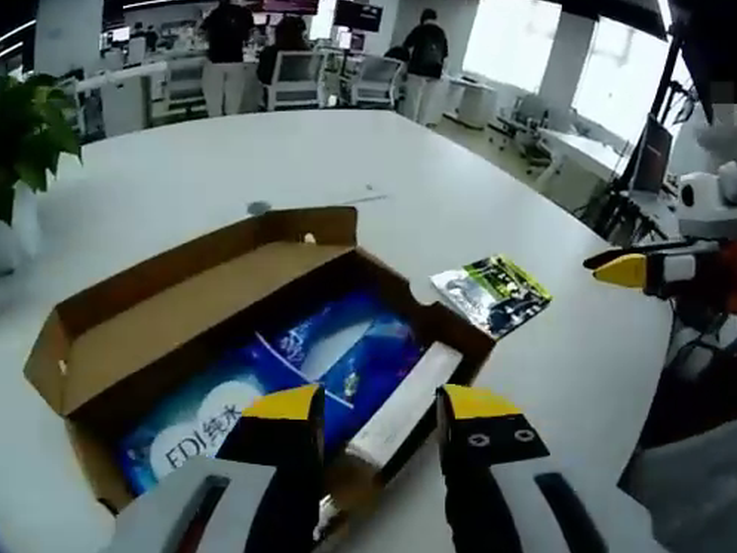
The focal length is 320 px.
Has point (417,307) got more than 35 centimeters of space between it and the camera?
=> no
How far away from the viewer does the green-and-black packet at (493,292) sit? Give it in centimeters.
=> 40.3 centimeters
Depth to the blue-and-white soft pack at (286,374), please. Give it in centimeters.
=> 21.5 centimeters
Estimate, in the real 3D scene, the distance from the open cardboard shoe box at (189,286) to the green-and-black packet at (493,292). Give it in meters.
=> 0.374 meters
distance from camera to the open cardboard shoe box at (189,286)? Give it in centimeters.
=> 28.7 centimeters
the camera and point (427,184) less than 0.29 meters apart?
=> no
